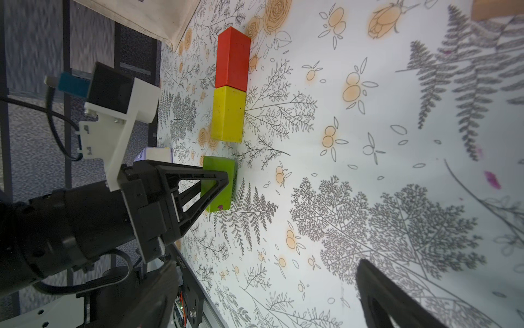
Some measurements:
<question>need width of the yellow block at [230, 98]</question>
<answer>Somewhere near 0.039 meters.</answer>
